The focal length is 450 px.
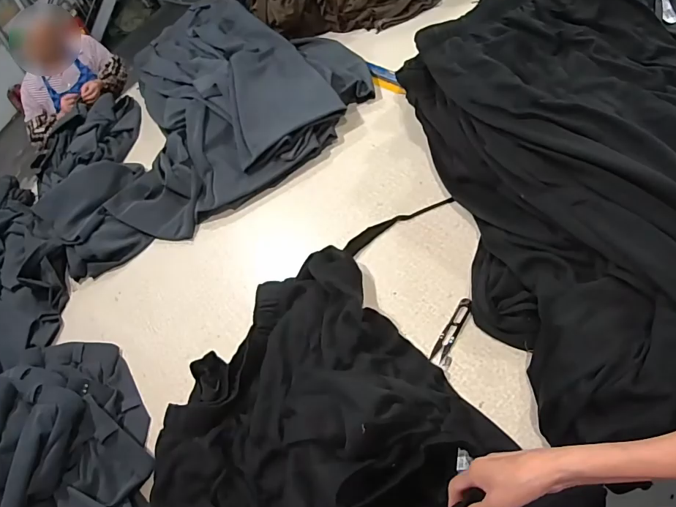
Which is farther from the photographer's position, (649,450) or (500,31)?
(500,31)

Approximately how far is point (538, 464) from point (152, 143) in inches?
44.96

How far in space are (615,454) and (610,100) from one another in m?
0.486

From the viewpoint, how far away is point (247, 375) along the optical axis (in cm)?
61.8

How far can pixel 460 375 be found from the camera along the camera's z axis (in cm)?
55.9

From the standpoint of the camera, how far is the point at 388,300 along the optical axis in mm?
660

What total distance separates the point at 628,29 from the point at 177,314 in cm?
93.7

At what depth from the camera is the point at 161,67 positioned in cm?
125.4

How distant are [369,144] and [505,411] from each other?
0.565 meters

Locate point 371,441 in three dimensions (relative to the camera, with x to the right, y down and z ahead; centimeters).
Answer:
(3.1, 20.6, 46.6)

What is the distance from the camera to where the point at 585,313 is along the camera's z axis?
45.4cm

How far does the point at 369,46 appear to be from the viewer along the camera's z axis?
1064 mm

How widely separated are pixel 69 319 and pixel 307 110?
0.723m

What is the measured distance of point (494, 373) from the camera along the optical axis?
1.774 feet

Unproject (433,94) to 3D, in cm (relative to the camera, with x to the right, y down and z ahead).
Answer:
(14.7, -25.7, 68.4)

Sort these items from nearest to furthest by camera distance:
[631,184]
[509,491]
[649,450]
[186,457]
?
[649,450] < [509,491] < [631,184] < [186,457]

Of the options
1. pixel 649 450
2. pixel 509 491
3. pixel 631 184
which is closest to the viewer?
pixel 649 450

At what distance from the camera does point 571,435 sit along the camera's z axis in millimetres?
408

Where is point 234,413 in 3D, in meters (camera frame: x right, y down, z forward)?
(-0.152, 0.220, 0.595)

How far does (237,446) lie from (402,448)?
0.773 feet

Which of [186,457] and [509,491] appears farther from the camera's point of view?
[186,457]

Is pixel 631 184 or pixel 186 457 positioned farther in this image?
pixel 186 457

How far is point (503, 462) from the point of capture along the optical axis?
1.061 feet
